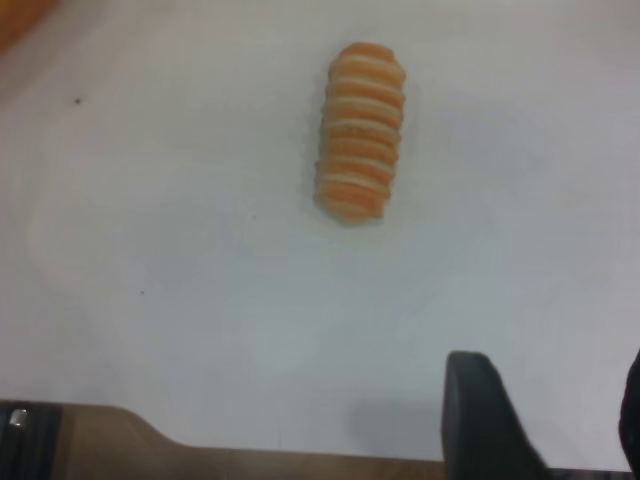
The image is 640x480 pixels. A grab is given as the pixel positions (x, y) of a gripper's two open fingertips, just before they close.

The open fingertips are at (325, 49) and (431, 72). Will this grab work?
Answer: No

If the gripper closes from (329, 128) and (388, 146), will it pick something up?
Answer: No

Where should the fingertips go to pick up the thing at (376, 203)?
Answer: [[307, 129], [410, 145]]

